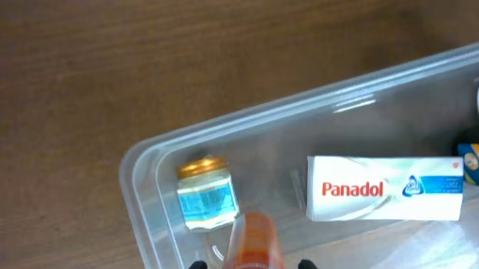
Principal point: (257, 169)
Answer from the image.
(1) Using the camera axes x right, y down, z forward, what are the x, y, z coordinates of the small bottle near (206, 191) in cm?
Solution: -3.7, 1.6, 21.9
